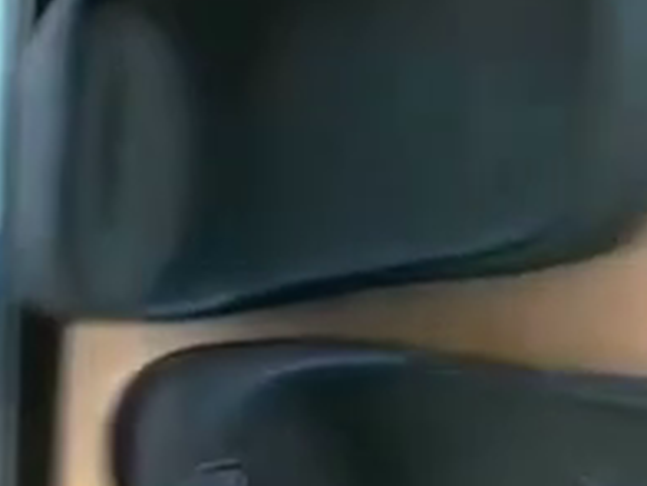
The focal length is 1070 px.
Would you say the spot at pixel column 579, row 305 lies more than 4.4 inches from where the camera is? Write 1 for yes and 0 for no. Answer: 1
What's the camera depth reading for the spot at pixel column 519, row 153? Say it as you would aloud. Answer: seven inches
Depth-wise, the spot at pixel column 127, row 1 or the spot at pixel column 4, row 481: which comes first? Answer: the spot at pixel column 127, row 1
which of the spot at pixel column 160, row 190 and the spot at pixel column 308, row 203 does the camera see from farther away Answer: the spot at pixel column 160, row 190
